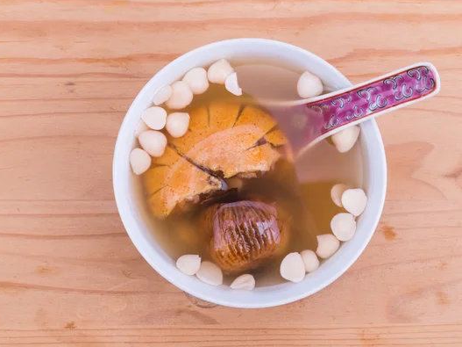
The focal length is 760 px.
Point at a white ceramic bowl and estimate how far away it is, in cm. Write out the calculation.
Position in the image: (139, 215)
Edges: (160, 70), (331, 281)
Span in the image = √((331 - 160)² + (281 - 70)²) = 272 px
Real span ≈ 11.9 cm
Distance = focal length · real span / span in the image = 760 · 11.9 / 272 = 33.2 cm
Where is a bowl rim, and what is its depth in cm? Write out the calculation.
Position in the image: (152, 251)
Edges: (117, 204), (386, 164)
Span in the image = √((386 - 117)² + (204 - 164)²) = 272 px
Real span ≈ 11.8 cm
Distance = focal length · real span / span in the image = 760 · 11.8 / 272 = 33.0 cm
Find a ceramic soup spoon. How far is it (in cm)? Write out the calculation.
Position in the image: (348, 104)
Edges: (278, 120), (439, 82)
Span in the image = √((439 - 278)² + (120 - 82)²) = 165 px
Real span ≈ 7.3 cm
Distance = focal length · real span / span in the image = 760 · 7.3 / 165 = 33.6 cm
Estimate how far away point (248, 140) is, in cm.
35.4
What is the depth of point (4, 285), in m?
0.373
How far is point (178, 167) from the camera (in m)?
0.352
